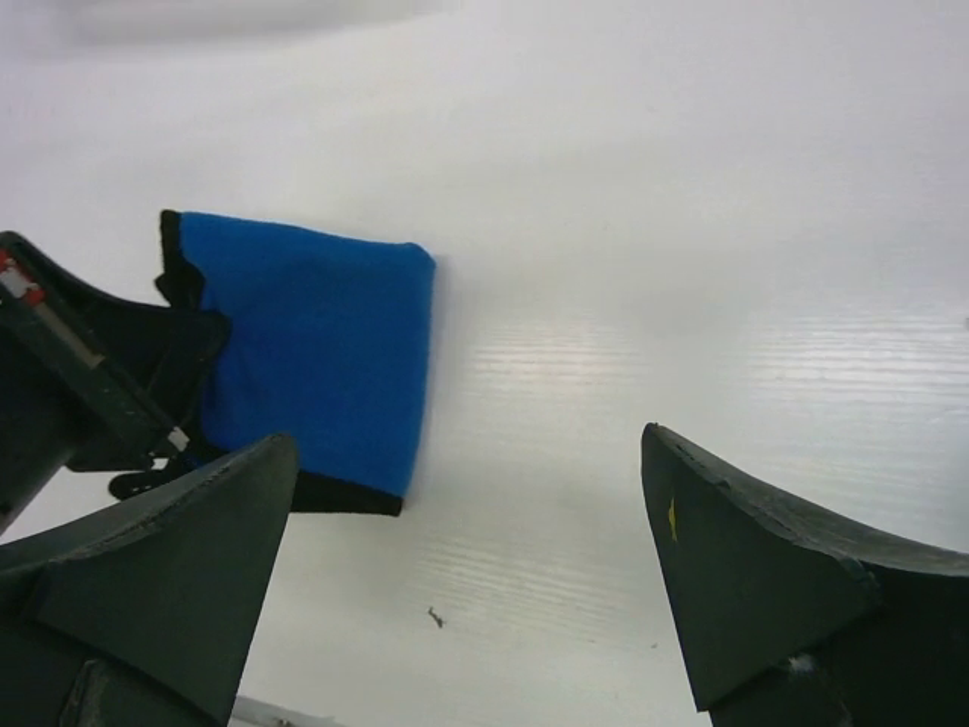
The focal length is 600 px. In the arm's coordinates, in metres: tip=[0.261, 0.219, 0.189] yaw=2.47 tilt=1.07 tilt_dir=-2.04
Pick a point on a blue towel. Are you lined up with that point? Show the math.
Blue towel: pixel (321, 364)
Where the gripper would land if it went straight down: (596, 451)
Gap right in the picture ≈ -0.137 m
Gap up in the picture ≈ 0.049 m
Picture right, in the arm's axes = (cos(yaw), sin(yaw)) = (cos(2.47), sin(2.47)) = (-0.783, 0.622)
Picture up, in the arm's axes = (-sin(yaw), cos(yaw)) = (-0.622, -0.783)
Move = gap right × picture right + gap up × picture up = -0.137 × (-0.783, 0.622) + 0.049 × (-0.622, -0.783) = (0.077, -0.124) m
Target = tip + move = (0.261, 0.219) + (0.077, -0.124) = (0.338, 0.095) m
Length of the move = √(0.077² + (-0.124)²) = 0.146 m
Lined up (within 0.02 m)? 0.146 ≥ 0.02, so no
